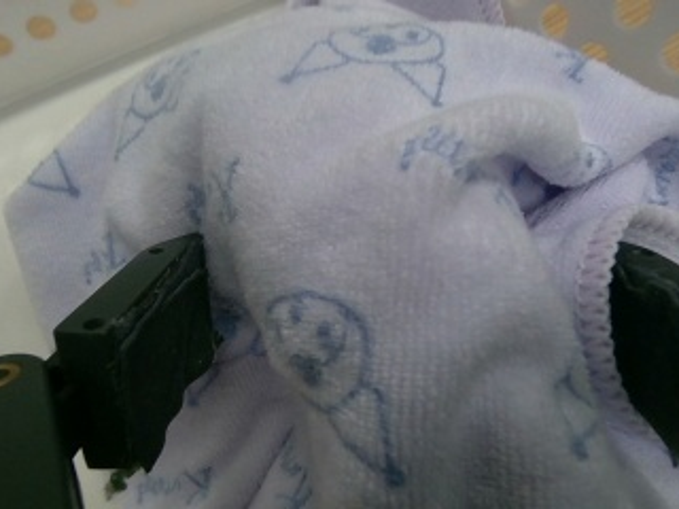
The depth of the point at column 584, row 22 is 12.0 cm.
The point at column 147, row 39 appears at a camera distance of 17.2 cm.
The z-distance from the camera to the point at column 75, row 85 is 16.8 cm.
